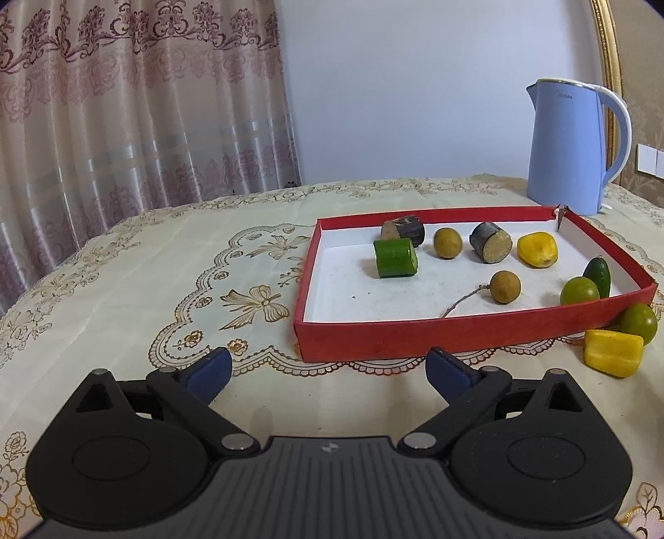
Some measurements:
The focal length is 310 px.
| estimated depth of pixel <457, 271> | 27.6 centimeters. |
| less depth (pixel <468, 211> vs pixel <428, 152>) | Pixel <468, 211>. |
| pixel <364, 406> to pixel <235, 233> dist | 34.7 centimeters. |
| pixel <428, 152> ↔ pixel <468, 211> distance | 89.5 centimeters. |
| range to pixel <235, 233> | 44.1 centimeters. |
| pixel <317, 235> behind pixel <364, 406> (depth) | 15.7 centimeters. |
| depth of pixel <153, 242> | 45.0 centimeters. |
